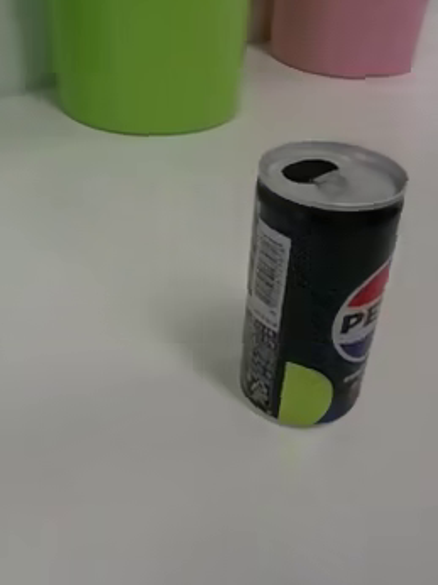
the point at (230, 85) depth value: 51.6 centimetres
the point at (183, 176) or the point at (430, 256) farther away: the point at (183, 176)
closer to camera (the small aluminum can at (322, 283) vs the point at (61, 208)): the small aluminum can at (322, 283)
